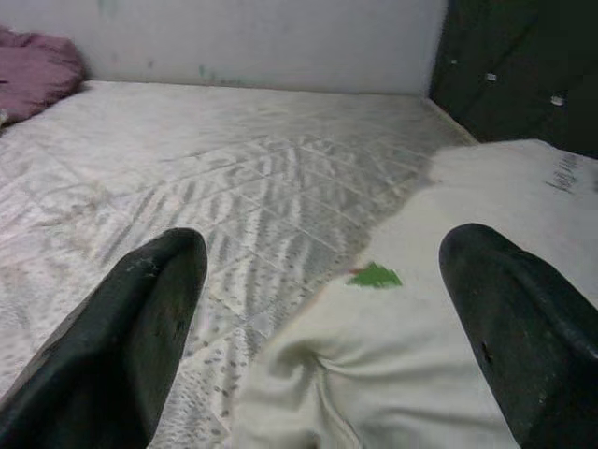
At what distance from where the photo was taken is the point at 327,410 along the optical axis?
32.7 centimetres

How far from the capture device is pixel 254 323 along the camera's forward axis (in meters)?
0.450

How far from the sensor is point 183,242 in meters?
0.087

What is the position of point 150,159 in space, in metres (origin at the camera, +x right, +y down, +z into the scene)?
(-0.322, -0.133, 0.808)

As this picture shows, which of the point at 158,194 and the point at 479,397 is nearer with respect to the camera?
the point at 479,397

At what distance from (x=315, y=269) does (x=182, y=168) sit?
39.9cm

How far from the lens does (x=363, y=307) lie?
0.322m

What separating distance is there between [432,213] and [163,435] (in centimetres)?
33.9

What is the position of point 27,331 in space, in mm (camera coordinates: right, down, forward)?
(-307, 122, 423)

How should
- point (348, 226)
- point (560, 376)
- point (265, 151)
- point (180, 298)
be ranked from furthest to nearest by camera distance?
1. point (265, 151)
2. point (348, 226)
3. point (180, 298)
4. point (560, 376)

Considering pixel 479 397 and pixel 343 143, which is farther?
pixel 343 143

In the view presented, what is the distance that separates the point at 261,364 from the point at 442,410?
164 mm

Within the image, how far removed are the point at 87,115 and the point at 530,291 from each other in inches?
45.64

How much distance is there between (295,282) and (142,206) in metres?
0.317

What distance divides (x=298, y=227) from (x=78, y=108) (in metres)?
0.809

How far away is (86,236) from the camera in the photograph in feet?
1.888

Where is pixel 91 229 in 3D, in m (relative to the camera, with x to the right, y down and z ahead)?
(-0.329, 0.012, 0.590)

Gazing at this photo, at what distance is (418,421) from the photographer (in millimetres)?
278

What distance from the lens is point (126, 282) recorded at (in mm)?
67

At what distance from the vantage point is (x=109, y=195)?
68.0cm

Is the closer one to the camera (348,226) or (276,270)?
(276,270)

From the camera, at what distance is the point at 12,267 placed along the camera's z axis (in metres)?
0.510

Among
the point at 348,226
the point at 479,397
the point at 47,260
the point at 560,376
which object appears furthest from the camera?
the point at 348,226
